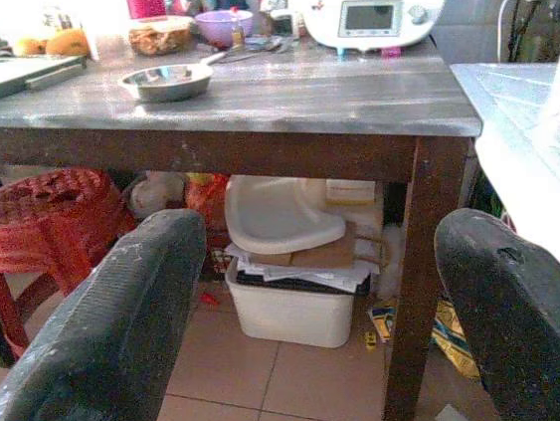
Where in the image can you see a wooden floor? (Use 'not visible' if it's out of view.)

not visible

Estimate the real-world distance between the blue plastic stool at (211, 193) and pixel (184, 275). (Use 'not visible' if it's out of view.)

not visible

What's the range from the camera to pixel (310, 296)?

94.8 cm

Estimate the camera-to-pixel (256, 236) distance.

101.8 cm

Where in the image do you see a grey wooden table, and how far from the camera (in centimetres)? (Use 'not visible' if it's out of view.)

(275, 94), 58.4 cm

